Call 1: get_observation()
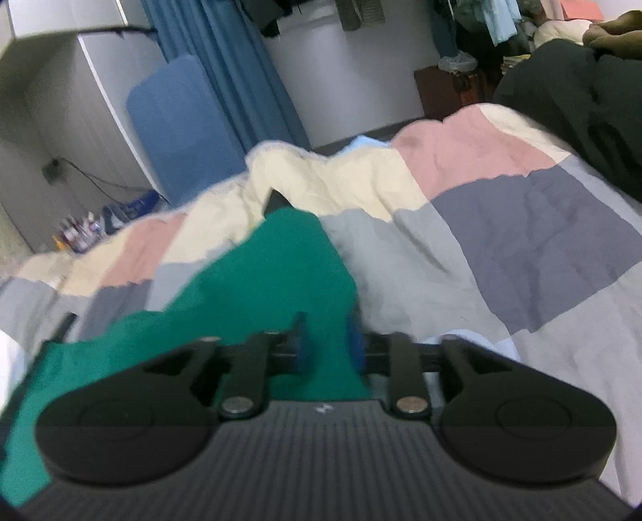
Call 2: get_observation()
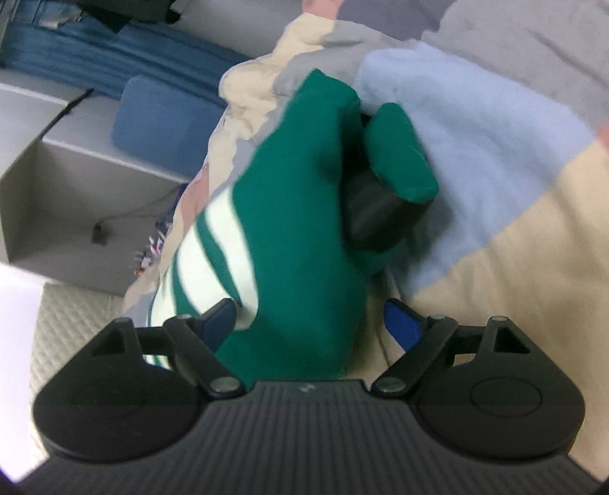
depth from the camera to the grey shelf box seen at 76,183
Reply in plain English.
Seen from the camera, the grey shelf box seen at 76,183 lies at a depth of 1.114 m.
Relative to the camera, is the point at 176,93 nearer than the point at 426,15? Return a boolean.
False
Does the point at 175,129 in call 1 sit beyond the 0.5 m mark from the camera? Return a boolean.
True
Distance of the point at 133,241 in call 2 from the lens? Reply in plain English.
The depth of the point at 133,241 in call 2 is 1.437 m.
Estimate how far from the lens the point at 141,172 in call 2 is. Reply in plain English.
The camera is separated from the point at 141,172 in call 2 by 1.307 m.
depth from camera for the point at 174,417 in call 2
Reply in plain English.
From the lens, the point at 174,417 in call 2 is about 0.043 m away.
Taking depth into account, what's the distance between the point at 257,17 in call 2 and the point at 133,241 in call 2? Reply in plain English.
distance from the point at 257,17 in call 2 to the point at 133,241 in call 2 is roughly 1.870 m
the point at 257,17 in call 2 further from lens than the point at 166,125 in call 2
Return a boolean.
True
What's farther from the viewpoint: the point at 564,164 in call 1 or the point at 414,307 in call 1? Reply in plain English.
Comparing the point at 414,307 in call 1 and the point at 564,164 in call 1, the more distant object is the point at 564,164 in call 1.
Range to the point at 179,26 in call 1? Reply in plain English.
Judging by eye, the point at 179,26 in call 1 is 1.420 m from the camera.
